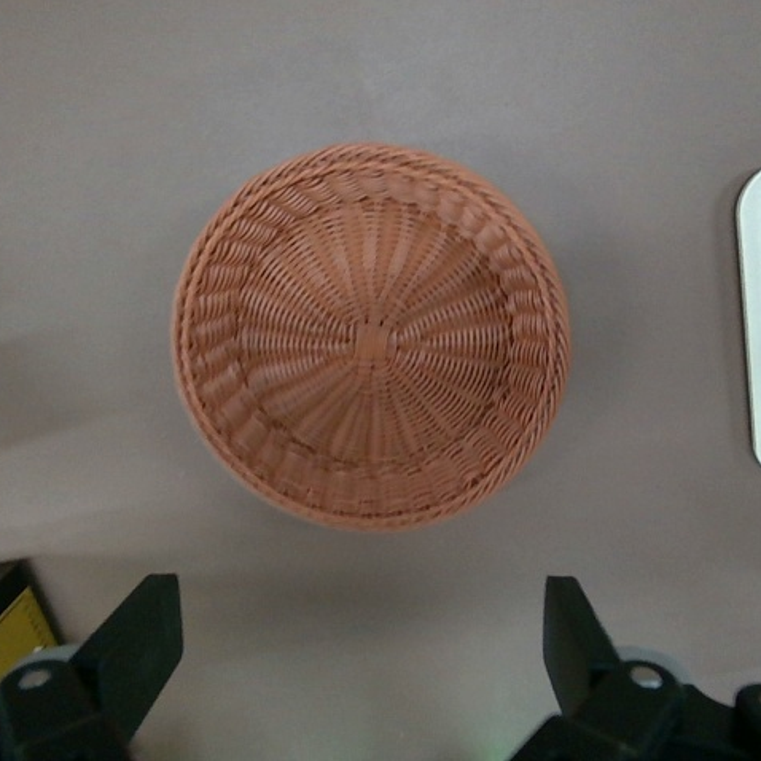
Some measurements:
### Edge to edge, how wide is the basket?
~28.8 cm

